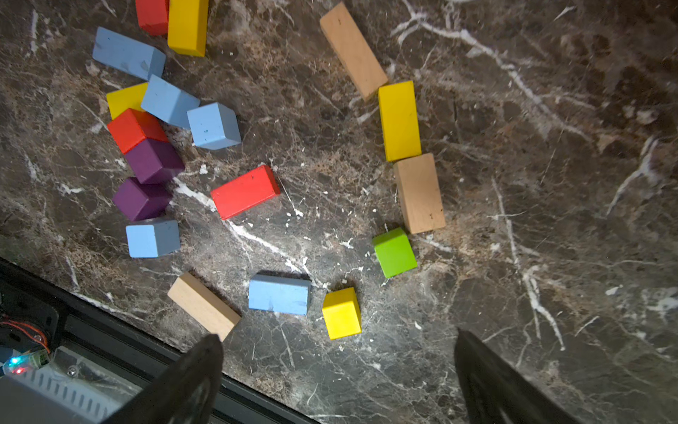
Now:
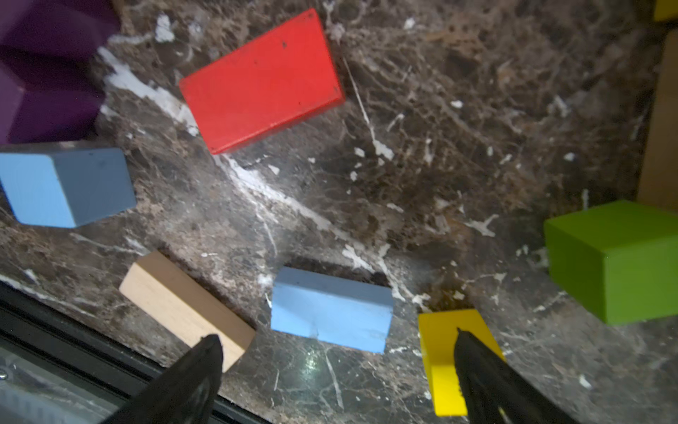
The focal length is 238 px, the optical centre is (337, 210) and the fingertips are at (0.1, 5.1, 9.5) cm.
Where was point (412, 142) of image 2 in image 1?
[310, 209]
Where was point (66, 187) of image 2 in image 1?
[156, 239]
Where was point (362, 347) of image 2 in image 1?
[296, 314]
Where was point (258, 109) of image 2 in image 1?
[243, 199]
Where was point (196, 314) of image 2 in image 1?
[209, 305]
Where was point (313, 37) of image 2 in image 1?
[263, 174]
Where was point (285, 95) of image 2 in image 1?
[254, 194]
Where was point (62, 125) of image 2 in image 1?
[154, 211]
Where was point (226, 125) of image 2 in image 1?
[229, 206]
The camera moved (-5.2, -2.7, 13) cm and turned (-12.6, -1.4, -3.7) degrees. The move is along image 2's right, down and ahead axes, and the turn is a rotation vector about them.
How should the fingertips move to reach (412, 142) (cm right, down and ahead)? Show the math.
Match in image 1: (310, 209)
Lens distortion: small
Without the rotation = (310, 209) rotated by (12.6, 1.4, 3.7) degrees = (317, 154)
Shift in x = 317 − 412 = -95 px
Pixels from centre = 317 − 337 = -20 px
Depth = (focal length × move right − pixels from centre × move ahead) / shift = (238 × (-5.2) − (-20) × 13) / (-95) = (-1237.6 − (-260)) / (-95) = -977.6 / (-95) = 10.3 cm
Right of the camera ≈ 3.3 cm
Down from the camera ≈ -2.7 cm
From the fingertips = (right, down, depth) − fingertips = (3.3, -2.7, 10.3) − (0.1, 5.1, 9.5) = (3.2, -7.8, 0.8) cm
Would closing now pinch that exact spot? no
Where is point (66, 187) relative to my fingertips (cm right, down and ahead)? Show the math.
Match in image 1: (156, 239)
Lens distortion: small
Without the rotation = (156, 239) rotated by (12.6, 1.4, 3.7) degrees = (165, 175)
Shift in x = 165 − 66 = 99 px
Pixels from centre = 165 − 337 = -172 px
Depth = (focal length × move right − pixels from centre × move ahead) / shift = (238 × (-5.2) − (-172) × 13) / 99 = (-1237.6 − (-2236)) / 99 = 998.4 / 99 = 10.1 cm
Right of the camera = (x − centre x) × depth / focal length = (66 − 337) × 10.1 / 238 = -11.5 cm
Down from the camera = (y − centre y) × depth / focal length = (187 − 210) × 10.1 / 238 = -1.0 cm
From the fingertips = (right, down, depth) − fingertips = (-11.5, -1.0, 10.1) − (0.1, 5.1, 9.5) = (-11.6, -6.1, 0.6) cm
Would closing now pinch that exact spot? no
